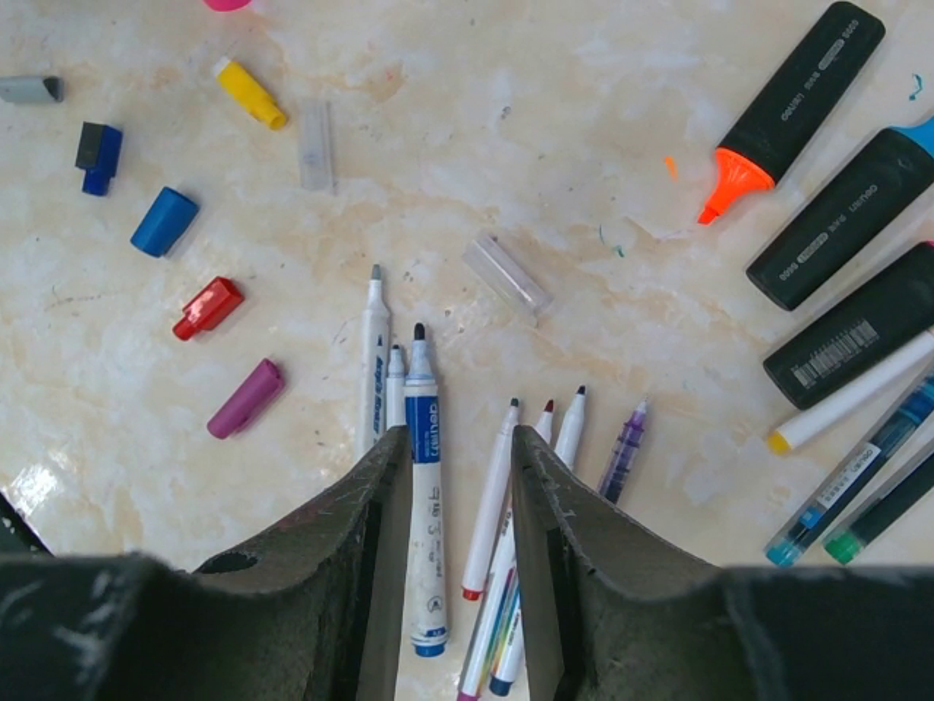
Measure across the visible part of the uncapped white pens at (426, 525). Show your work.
Actual size ≈ 13.6 cm
Edges: (425, 330), (427, 656)
Apparent size = √((427 - 425)² + (656 - 330)²) = 326 px
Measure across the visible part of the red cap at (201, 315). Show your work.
Actual size ≈ 3.7 cm
Edges: (179, 338), (234, 283)
Apparent size = √((234 - 179)² + (338 - 283)²) = 78 px
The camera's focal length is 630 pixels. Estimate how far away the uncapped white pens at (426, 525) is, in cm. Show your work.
Distance = focal length × actual size / apparent size = 630 × 13.6 / 326 = 26.3 cm
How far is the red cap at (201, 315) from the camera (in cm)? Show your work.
Distance = focal length × actual size / apparent size = 630 × 3.7 / 78 = 29.9 cm
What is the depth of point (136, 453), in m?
0.302
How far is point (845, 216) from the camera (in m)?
0.237
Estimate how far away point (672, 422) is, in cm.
26.0
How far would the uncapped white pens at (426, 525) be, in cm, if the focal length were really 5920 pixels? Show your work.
Distance = focal length × actual size / apparent size = 5920 × 13.6 / 326 = 247.0 cm
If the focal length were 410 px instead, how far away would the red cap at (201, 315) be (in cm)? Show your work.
Distance = focal length × actual size / apparent size = 410 × 3.7 / 78 = 19.4 cm
